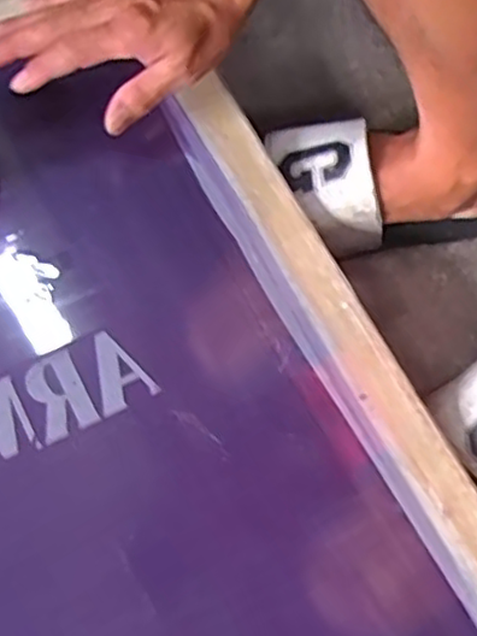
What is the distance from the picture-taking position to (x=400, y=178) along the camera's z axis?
0.55 m

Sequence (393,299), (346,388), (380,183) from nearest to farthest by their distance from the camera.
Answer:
1. (346,388)
2. (380,183)
3. (393,299)

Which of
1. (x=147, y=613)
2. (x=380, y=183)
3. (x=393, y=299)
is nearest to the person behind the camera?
(x=147, y=613)

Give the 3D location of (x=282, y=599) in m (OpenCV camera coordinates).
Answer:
(0.028, 0.178, 0.453)

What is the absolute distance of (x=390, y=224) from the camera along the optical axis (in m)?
0.58

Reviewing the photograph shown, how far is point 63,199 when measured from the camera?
1.780 feet

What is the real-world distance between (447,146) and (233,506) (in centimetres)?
27.9

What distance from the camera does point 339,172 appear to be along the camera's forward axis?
0.56 m

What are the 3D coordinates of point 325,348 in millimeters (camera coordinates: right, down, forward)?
(59, 22, 506)

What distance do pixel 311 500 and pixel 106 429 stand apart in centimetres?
14.1

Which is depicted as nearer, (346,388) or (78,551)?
(78,551)

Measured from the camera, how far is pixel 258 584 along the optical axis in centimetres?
45.4

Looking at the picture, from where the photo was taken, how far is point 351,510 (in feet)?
1.55

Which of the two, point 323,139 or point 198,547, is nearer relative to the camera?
point 198,547

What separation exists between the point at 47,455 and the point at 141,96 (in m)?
0.25

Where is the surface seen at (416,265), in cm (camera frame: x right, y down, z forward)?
(14.5, -4.1, 62.1)

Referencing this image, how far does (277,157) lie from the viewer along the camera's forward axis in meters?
0.58

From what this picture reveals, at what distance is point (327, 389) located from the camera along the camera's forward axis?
0.50m

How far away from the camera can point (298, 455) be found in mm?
479

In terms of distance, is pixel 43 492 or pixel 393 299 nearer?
pixel 43 492

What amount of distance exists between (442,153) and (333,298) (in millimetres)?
122

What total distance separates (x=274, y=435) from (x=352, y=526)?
7.6 centimetres

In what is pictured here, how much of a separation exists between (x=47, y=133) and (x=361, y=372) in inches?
11.46
